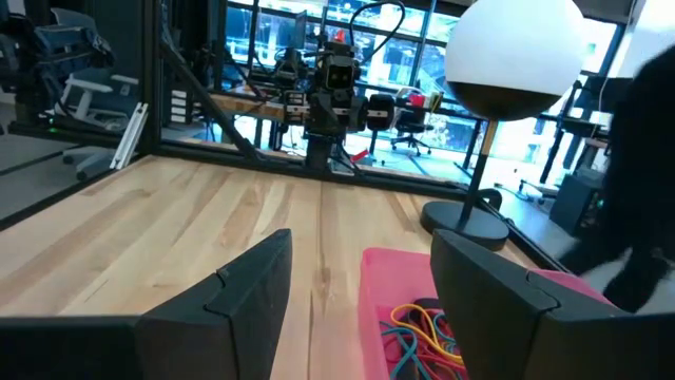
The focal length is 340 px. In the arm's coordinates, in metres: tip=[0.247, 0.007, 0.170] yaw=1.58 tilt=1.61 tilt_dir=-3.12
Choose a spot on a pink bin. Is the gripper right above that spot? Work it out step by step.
Pink bin: at (397, 281)
Going straight down, the gripper lands: below the image
Gap right in the image ≈ 0.078 m
Gap up in the image ≈ 0.235 m
Image right, in the arm's axes = (cos(yaw), sin(yaw)) = (cos(1.58), sin(1.58)) = (-0.009, 1.000)
Image up, in the arm's axes = (-sin(yaw), cos(yaw)) = (-1.000, -0.009)
Move = gap right × image right + gap up × image up = 0.078 × (-0.009, 1.000) + 0.235 × (-1.000, -0.009) = (-0.236, 0.076) m
Target = tip + move = (0.247, 0.007) + (-0.236, 0.076) = (0.011, 0.083) m
Length of the move = √((-0.236)² + 0.076²) = 0.248 m
Lined up (within 0.02 m)? 0.248 ≥ 0.02, so no
